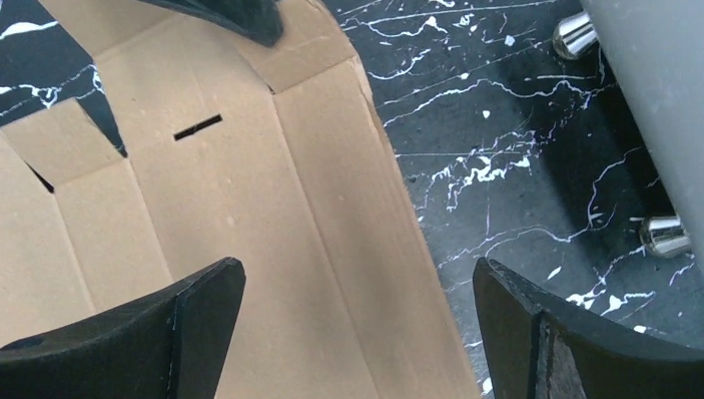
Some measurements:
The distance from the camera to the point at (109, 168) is 24 cm.
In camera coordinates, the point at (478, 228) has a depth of 25 cm.
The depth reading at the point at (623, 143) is 25 cm.
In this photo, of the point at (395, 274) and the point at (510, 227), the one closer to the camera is the point at (395, 274).
